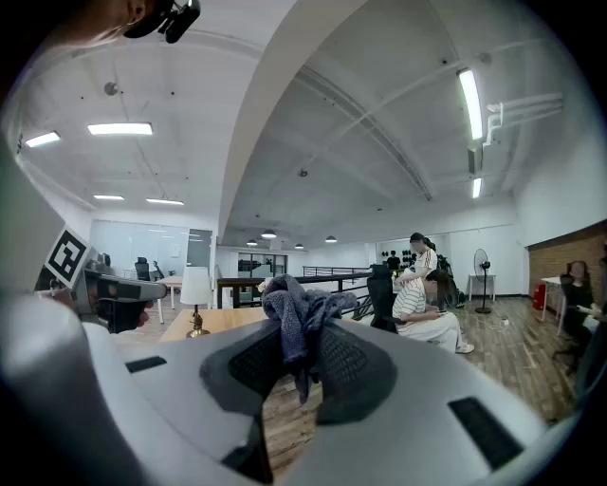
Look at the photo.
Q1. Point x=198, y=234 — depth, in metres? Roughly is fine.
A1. 4.45m

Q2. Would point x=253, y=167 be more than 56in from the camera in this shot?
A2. yes

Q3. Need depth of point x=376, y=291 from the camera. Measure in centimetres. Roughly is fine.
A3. 144cm

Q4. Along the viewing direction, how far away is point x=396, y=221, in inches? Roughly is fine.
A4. 191in

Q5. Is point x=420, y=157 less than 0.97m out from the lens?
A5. no

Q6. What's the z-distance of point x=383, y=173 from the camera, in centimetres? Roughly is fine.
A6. 327cm

